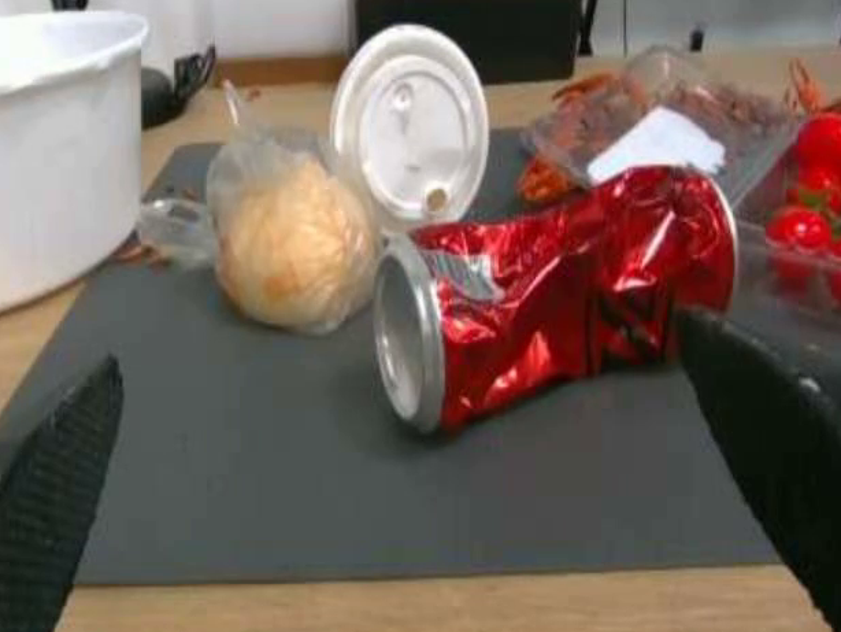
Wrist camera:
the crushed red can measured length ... 14.0cm.
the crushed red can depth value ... 23.9cm.
